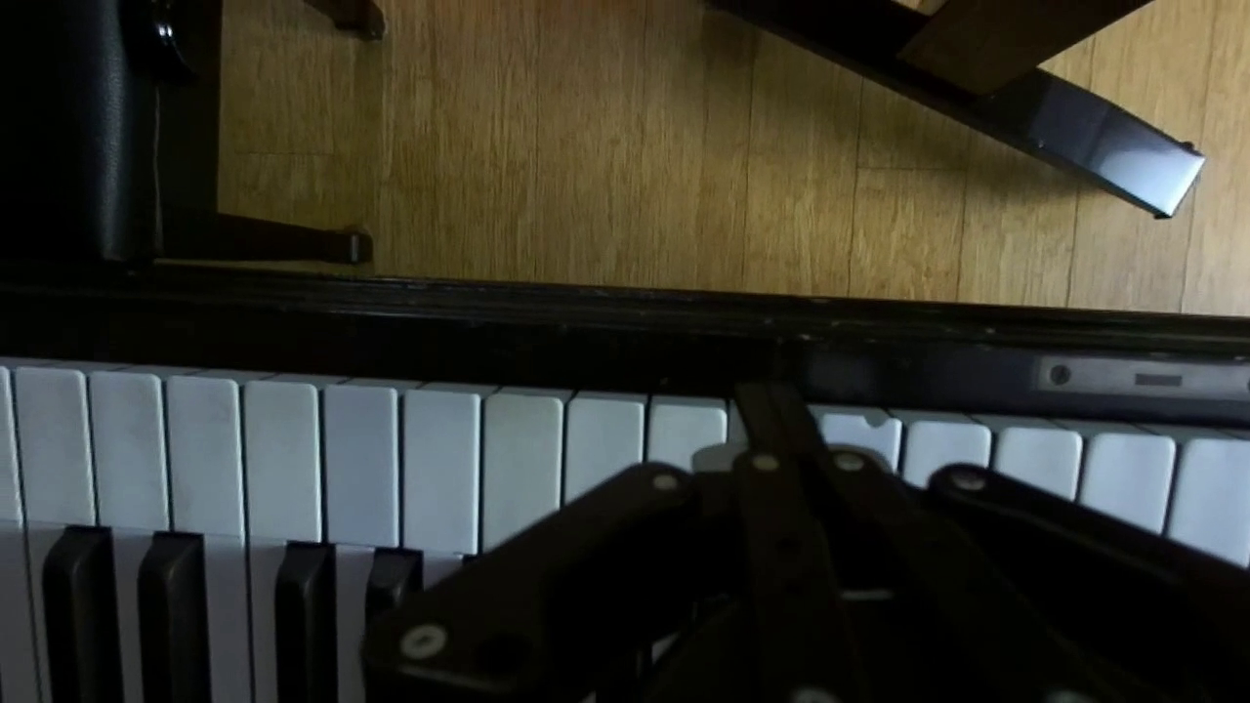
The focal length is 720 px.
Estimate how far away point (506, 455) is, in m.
0.20
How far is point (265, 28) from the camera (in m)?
0.93
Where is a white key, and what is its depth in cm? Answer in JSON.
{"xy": [522, 426], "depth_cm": 20.3}
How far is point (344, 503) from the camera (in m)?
0.21
